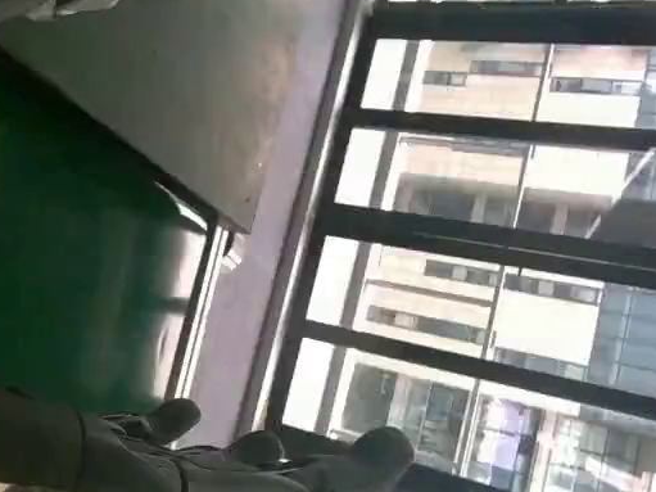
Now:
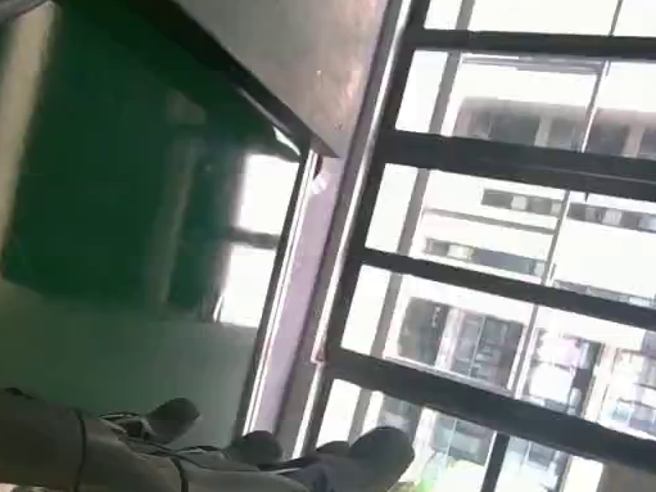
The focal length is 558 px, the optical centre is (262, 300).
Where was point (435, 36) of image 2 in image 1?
[371, 116]
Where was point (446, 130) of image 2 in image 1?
[386, 204]
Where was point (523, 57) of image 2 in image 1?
[456, 138]
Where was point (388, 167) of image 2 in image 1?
[328, 240]
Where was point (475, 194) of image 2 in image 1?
[417, 265]
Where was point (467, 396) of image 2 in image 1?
[414, 473]
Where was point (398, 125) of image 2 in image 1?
[338, 199]
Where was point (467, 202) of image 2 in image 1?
[410, 272]
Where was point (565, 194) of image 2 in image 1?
[500, 267]
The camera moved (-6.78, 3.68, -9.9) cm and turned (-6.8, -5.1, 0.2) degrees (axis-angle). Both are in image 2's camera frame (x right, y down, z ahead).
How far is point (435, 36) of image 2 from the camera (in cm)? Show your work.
Match in image 1: (371, 116)
Lens distortion: small
With the camera's turn undone = (371, 116) rotated by (6.8, 5.1, -0.2) degrees = (430, 33)
Shift in x = 430 − 435 = -5 px, too small to triangulate
Depth by eye ≈ 329.4 cm
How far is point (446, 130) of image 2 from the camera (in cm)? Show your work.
Match in image 1: (386, 204)
Lens distortion: small
With the camera's turn undone = (386, 204) rotated by (6.8, 5.1, -0.2) degrees = (443, 130)
Shift in x = 443 − 446 = -3 px, too small to triangulate
Depth by eye ≈ 325.2 cm
